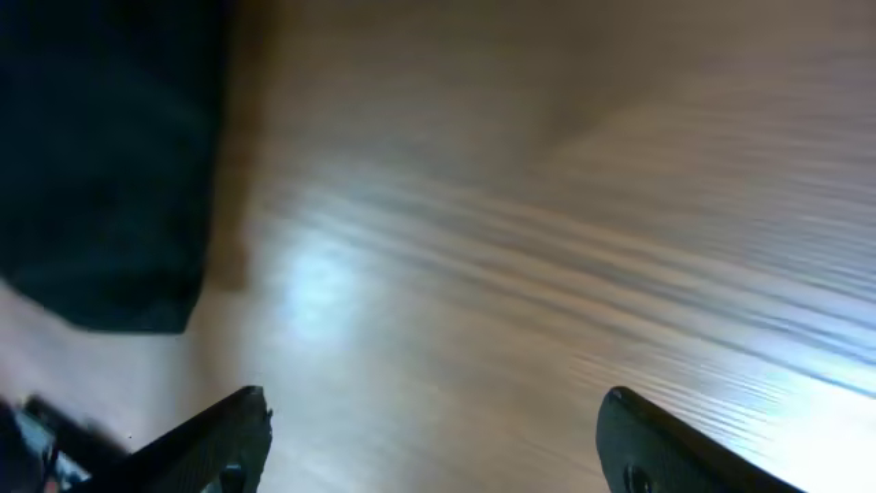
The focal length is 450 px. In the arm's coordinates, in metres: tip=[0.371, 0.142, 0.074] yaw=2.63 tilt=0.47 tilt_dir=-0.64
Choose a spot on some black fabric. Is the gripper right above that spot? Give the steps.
Black fabric: at (114, 62)
Going straight down, the gripper lands at: (536, 265)
Error right in the image ≈ -0.186 m
Error up in the image ≈ 0.071 m
Image right, in the arm's axes = (cos(yaw), sin(yaw)) = (cos(2.63), sin(2.63)) = (-0.872, 0.490)
Image up, in the arm's axes = (-sin(yaw), cos(yaw)) = (-0.490, -0.872)
Move = error right · image right + error up · image up = -0.186 · (-0.872, 0.490) + 0.071 · (-0.490, -0.872) = (0.127, -0.153) m
Target = tip + move = (0.371, 0.142) + (0.127, -0.153) = (0.498, -0.011) m
Length of the move = √(0.127² + (-0.153)²) = 0.199 m
Lined up (within 0.02 m)? 0.199 ≥ 0.02, so no
